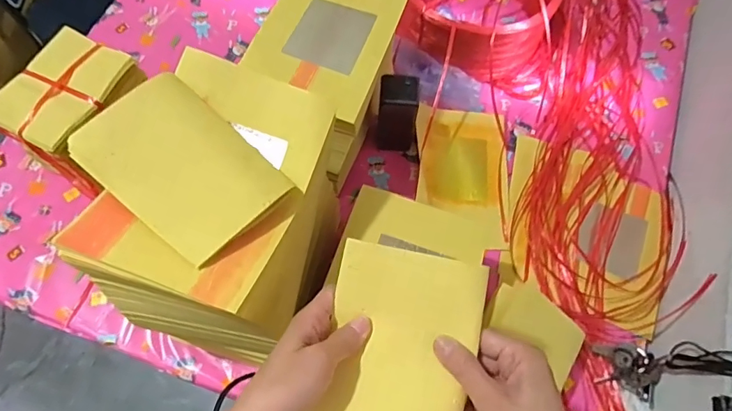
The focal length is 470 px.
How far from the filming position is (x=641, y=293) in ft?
2.17

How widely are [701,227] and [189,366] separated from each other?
0.71 metres

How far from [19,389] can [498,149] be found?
139.1cm

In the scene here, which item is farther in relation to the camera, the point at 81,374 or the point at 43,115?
the point at 81,374

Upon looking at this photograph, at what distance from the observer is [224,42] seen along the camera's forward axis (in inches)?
31.71

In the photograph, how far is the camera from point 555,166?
729 mm

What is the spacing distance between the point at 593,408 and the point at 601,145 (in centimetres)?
38.9

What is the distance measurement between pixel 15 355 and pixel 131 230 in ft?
4.12

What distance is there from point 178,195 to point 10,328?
1.27m

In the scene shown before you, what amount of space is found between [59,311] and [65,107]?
0.872 feet

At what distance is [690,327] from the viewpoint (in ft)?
1.91

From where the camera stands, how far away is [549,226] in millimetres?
692

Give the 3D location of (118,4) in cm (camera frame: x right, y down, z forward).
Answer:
(-43.4, -35.2, 82.7)

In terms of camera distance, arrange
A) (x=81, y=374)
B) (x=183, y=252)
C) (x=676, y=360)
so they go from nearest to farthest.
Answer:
(x=183, y=252), (x=676, y=360), (x=81, y=374)

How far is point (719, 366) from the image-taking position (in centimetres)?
51.3

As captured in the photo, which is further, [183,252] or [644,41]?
[644,41]

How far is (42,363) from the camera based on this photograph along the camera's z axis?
1.30m

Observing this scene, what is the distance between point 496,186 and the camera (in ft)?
2.37

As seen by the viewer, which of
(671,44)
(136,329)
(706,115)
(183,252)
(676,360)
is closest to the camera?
(183,252)

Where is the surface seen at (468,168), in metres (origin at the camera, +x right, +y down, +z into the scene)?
(0.160, -0.058, 0.735)

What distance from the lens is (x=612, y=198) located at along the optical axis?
71.5cm

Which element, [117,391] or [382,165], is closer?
[382,165]

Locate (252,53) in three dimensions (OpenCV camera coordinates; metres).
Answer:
(-0.139, -0.185, 0.574)
